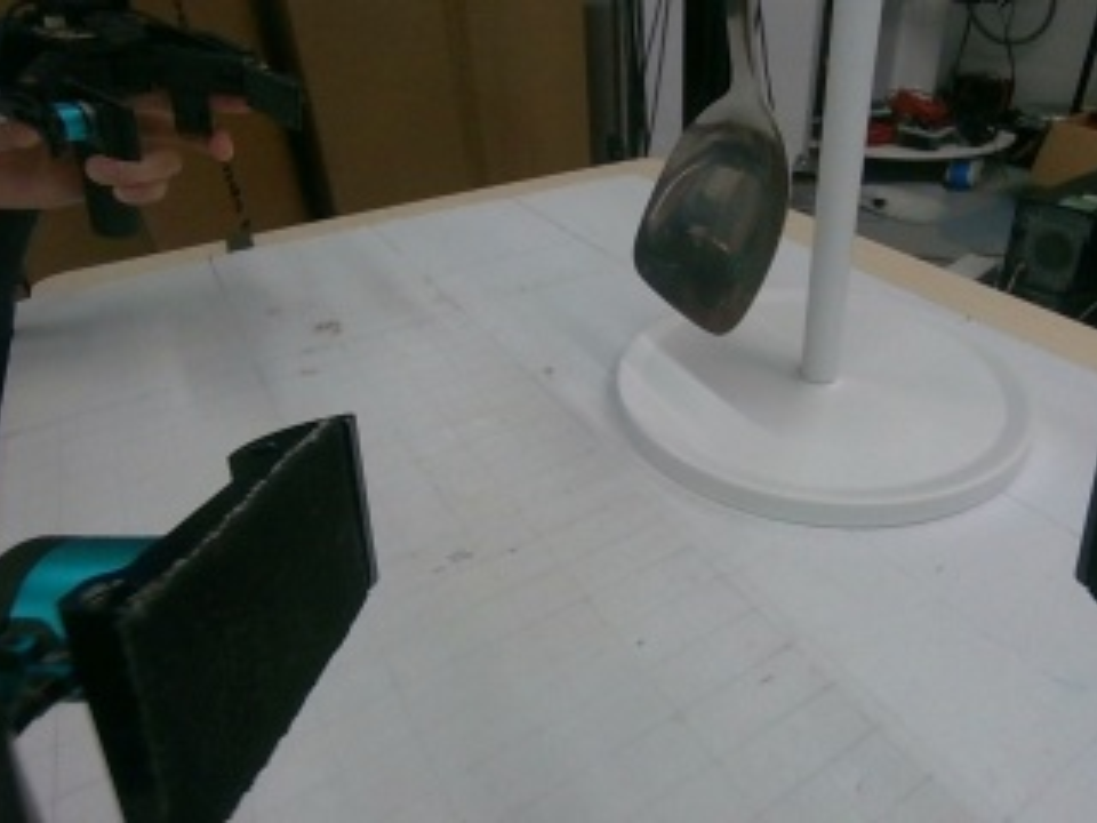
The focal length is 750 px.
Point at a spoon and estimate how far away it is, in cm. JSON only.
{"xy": [707, 238], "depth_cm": 30.4}
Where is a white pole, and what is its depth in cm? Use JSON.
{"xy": [845, 162], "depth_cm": 32.3}
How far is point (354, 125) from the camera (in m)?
1.962
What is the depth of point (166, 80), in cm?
38.8
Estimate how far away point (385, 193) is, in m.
2.095
